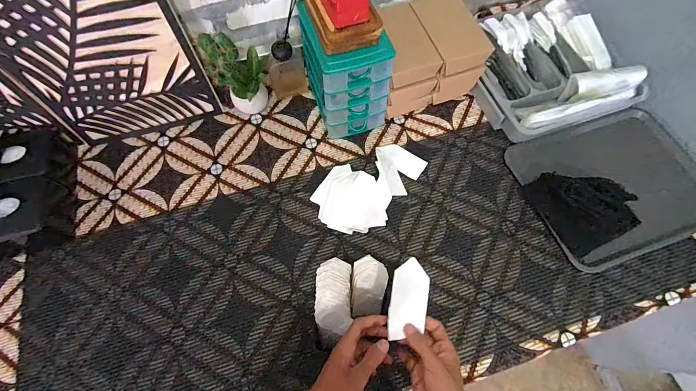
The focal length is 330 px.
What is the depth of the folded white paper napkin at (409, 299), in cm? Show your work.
Opposite edges: (414, 256), (403, 339)
Physical size ≈ 11.1 cm
Apparent size = √((414 − 403)² + (339 − 256)²) = 84 px
Depth = focal length × physical size / apparent size = 330 × 11.1 / 84 = 43.6 cm
